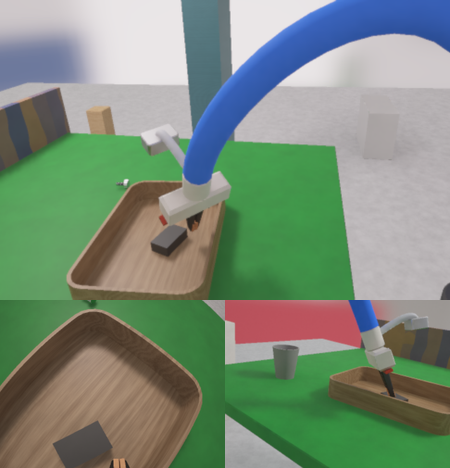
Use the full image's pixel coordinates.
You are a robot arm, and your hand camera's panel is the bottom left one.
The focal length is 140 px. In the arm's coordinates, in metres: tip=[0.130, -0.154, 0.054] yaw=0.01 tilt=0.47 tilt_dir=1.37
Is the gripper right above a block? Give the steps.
Block: pixel (82, 445)
Where the gripper would land: (114, 458)
Error right in the picture ~ -0.038 m
Error up in the picture ~ 0.017 m
Picture right, in the arm's axes = (cos(yaw), sin(yaw)) = (cos(0.01), sin(0.01)) = (1.000, 0.010)
Picture up, in the arm's axes = (-sin(yaw), cos(yaw)) = (-0.010, 1.000)
Move = error right * picture right + error up * picture up = -0.038 * (1.000, 0.010) + 0.017 * (-0.010, 1.000) = (-0.038, 0.017) m
Target = tip + move = (0.130, -0.154) + (-0.038, 0.017) = (0.092, -0.137) m
Distance to move = sqrt((-0.038)**2 + 0.017**2) = 0.042 m
Lined up (within 0.02 m)? 0.042 >= 0.02, so no
